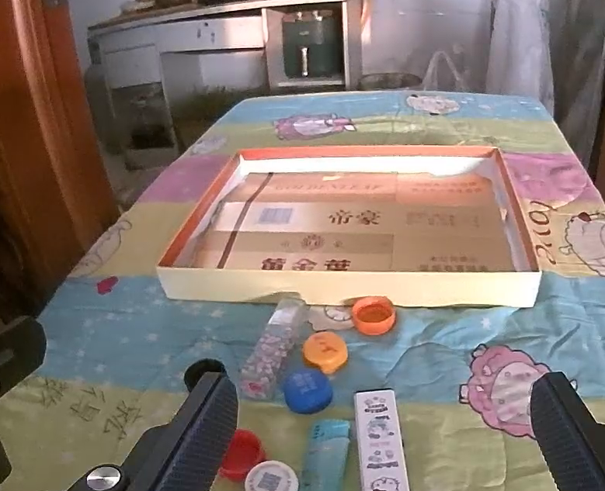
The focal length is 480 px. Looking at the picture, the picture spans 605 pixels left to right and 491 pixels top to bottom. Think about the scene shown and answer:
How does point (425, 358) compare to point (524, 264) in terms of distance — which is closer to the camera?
point (425, 358)

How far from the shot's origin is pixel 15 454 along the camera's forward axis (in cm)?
27.1

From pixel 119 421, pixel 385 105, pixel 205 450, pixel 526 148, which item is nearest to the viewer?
pixel 205 450

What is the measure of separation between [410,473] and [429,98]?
0.650 meters

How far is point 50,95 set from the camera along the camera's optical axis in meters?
0.408

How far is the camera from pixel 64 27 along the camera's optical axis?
1.351 ft

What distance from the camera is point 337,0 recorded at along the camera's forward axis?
1685mm

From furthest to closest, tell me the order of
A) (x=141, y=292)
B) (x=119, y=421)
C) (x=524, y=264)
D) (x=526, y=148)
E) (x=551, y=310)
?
(x=526, y=148) > (x=141, y=292) > (x=524, y=264) > (x=551, y=310) > (x=119, y=421)

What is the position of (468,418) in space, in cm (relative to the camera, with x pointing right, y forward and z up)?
(9.6, 26.0, -10.4)

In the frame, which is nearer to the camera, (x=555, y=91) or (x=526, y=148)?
(x=526, y=148)

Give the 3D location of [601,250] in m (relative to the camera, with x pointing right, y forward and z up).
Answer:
(0.267, 0.371, -0.004)

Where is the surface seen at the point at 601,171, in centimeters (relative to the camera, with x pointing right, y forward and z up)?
(82.0, 113.2, 21.2)

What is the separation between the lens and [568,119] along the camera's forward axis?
1.544m

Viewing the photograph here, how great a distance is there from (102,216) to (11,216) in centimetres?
12.7

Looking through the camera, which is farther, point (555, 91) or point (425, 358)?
point (555, 91)

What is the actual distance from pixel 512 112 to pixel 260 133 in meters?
0.389

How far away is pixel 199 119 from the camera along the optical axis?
217.0 centimetres

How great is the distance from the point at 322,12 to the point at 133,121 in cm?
106.1

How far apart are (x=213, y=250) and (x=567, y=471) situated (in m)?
0.388

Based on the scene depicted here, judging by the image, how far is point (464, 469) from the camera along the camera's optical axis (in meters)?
0.233

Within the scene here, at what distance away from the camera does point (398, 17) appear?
205.2 centimetres

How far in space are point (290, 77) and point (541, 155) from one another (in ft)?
5.191

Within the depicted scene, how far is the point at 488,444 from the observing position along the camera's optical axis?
0.243 m
